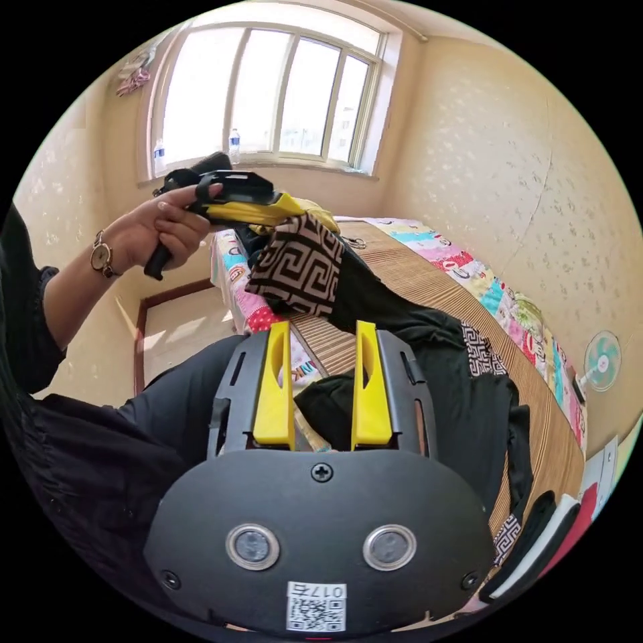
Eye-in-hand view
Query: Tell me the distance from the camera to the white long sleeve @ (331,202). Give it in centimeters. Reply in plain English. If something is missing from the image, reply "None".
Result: None
Query: What's the depth to the striped mat @ (402,282)? Give it in centimeters. Reply in plain English. If something is missing from the image, reply "None".
Result: Judging by eye, the striped mat @ (402,282) is 67.3 centimeters from the camera.
Query: Please report the distance between the lens and the surface at (337,364). Give it in centimeters. Reply in plain English.
Result: The surface at (337,364) has a depth from the camera of 38.7 centimeters.
